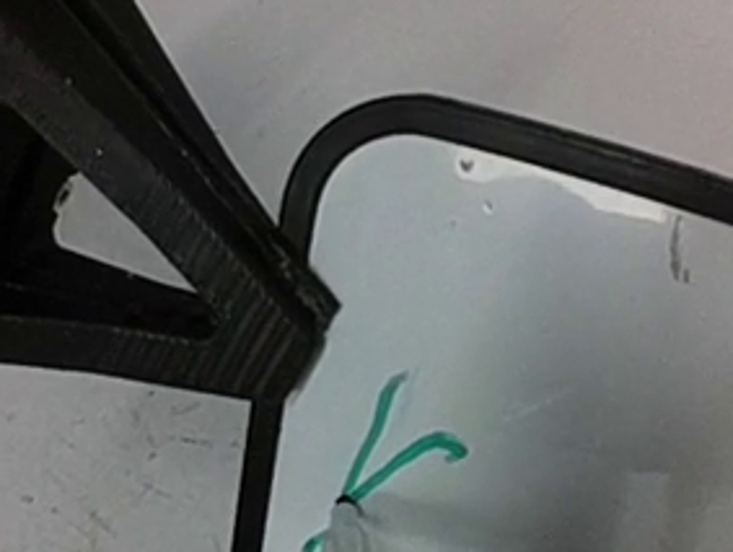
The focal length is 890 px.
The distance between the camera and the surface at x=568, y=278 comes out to 0.124 m.
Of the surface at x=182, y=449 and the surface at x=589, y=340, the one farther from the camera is the surface at x=182, y=449.
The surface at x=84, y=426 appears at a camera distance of 0.331 m.
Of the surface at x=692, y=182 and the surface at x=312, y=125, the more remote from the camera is the surface at x=312, y=125.
